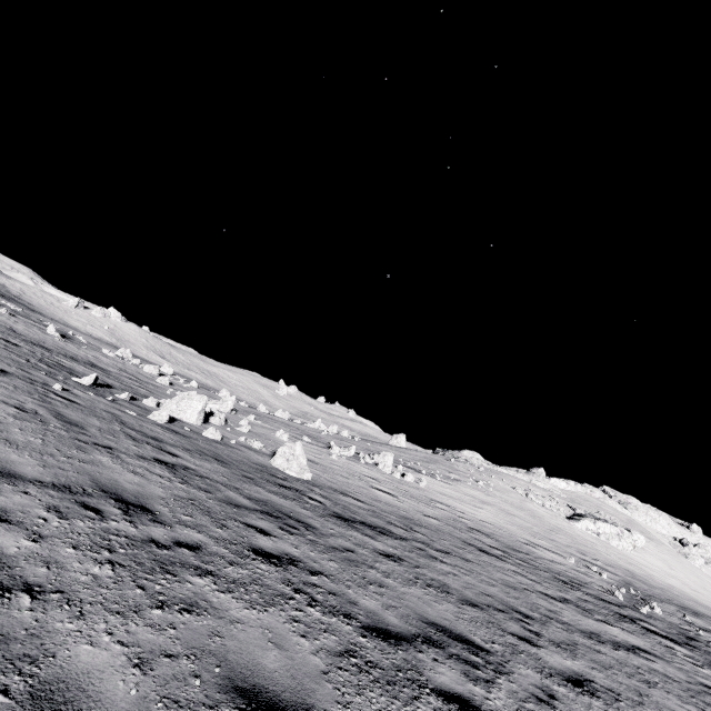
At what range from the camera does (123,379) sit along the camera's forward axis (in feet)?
68.9

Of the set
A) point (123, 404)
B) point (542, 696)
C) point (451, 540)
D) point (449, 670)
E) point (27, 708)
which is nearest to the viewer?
point (27, 708)

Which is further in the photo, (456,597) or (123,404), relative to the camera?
(123,404)

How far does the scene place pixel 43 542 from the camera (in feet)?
12.2

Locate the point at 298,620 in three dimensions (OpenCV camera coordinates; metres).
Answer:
(-0.70, 3.25, 4.36)

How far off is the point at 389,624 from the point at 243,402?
38454mm

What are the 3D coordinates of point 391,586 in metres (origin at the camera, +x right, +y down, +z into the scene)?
(0.71, 4.50, 6.95)

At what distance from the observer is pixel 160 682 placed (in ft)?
8.88

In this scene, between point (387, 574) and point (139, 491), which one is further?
point (387, 574)

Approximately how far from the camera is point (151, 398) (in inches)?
684

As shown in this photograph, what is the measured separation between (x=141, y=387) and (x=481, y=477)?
41.6 metres

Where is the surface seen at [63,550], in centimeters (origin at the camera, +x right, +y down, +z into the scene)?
(-306, 204, 373)

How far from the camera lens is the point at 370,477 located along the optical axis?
22.8 m

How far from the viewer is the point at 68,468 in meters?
5.77

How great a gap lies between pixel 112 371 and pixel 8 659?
23.8 metres

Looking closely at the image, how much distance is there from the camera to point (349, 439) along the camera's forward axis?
43.5m

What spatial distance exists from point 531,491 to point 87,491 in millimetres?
55241

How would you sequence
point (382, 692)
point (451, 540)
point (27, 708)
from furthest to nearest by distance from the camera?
1. point (451, 540)
2. point (382, 692)
3. point (27, 708)

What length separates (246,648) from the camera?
11.4 feet

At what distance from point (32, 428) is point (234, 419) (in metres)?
18.2

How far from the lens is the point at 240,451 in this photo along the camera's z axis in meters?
14.3

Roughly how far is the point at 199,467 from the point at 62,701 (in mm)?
7503
